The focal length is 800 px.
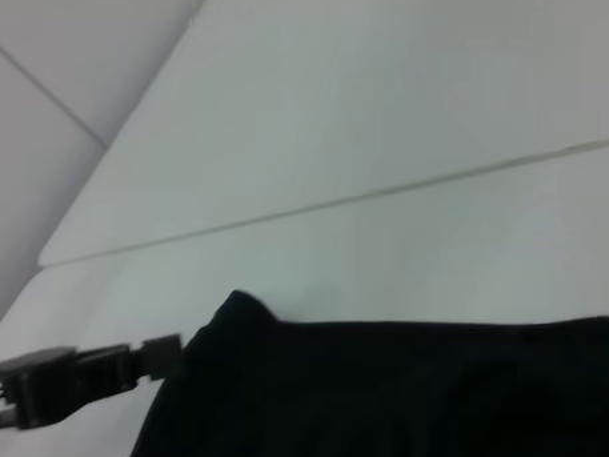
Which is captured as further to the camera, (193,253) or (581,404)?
(193,253)

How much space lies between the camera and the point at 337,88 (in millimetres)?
613

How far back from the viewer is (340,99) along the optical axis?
0.60m

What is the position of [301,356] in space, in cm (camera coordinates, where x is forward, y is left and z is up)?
(41.9, 0.1, -6.7)

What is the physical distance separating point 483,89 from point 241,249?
186mm

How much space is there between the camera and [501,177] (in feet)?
1.37

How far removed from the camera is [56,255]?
784 mm

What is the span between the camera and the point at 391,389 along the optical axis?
13.62 inches

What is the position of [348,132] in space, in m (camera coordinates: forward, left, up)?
(0.557, -0.030, 0.066)

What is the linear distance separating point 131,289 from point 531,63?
0.33 m

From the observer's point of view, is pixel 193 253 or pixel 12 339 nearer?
pixel 193 253

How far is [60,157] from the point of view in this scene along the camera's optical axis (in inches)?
34.94

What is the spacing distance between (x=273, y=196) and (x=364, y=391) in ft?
0.75

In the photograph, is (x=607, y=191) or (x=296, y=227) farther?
(x=296, y=227)

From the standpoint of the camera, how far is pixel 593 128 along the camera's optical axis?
1.301ft

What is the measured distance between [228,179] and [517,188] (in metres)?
0.28

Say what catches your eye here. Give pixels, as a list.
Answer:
- shirt (384, 448)

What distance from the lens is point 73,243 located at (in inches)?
30.54
